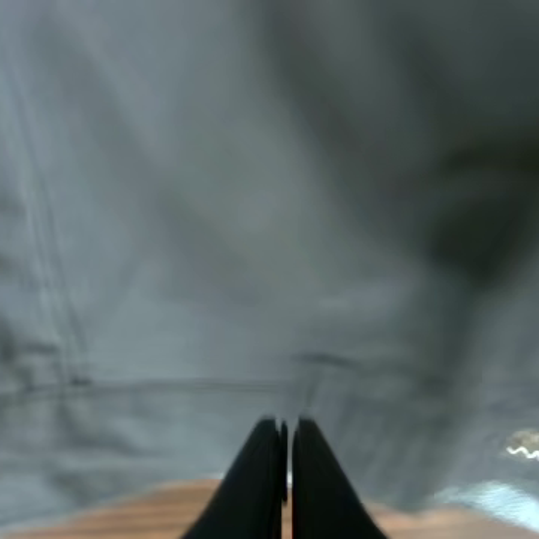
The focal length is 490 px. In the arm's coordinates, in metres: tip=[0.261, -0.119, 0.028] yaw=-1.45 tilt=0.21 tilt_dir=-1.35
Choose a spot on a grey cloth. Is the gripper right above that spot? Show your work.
Grey cloth: pixel (382, 216)
Spot straight below the gripper: (254, 319)
Gap right in the picture ≈ 0.036 m
Gap up in the picture ≈ 0.028 m
Picture right, in the arm's axes = (cos(yaw), sin(yaw)) = (cos(-1.45), sin(-1.45)) = (0.121, -0.993)
Picture up, in the arm's axes = (-sin(yaw), cos(yaw)) = (0.993, 0.121)
Move = gap right × picture right + gap up × picture up = 0.036 × (0.121, -0.993) + 0.028 × (0.993, 0.121) = (0.032, -0.032) m
Target = tip + move = (0.261, -0.119) + (0.032, -0.032) = (0.293, -0.151) m
Length of the move = √(0.032² + (-0.032)²) = 0.045 m
Lined up (within 0.02 m)? 0.045 ≥ 0.02, so no
